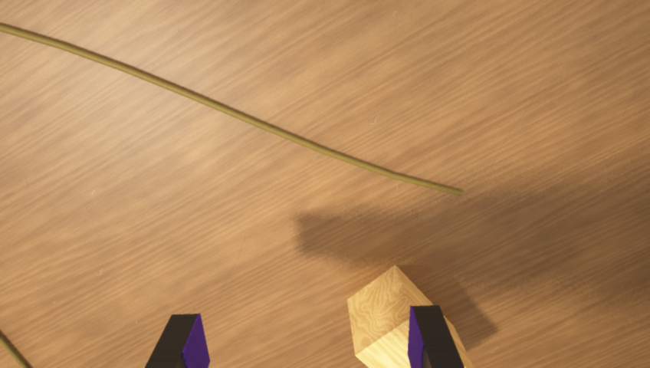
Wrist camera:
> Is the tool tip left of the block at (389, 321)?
Yes.
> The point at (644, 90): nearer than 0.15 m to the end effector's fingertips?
No.
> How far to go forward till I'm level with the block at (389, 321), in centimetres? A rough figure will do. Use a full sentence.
The fingertips would draw level with the block at (389, 321) after a forward move of 4 cm.
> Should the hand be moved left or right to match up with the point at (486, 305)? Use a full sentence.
Horizontally, the point at (486, 305) is offset from the gripper to the right.
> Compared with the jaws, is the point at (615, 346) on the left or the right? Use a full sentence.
Measured against the claw, the point at (615, 346) lies right.
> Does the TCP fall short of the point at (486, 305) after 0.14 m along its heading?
No.
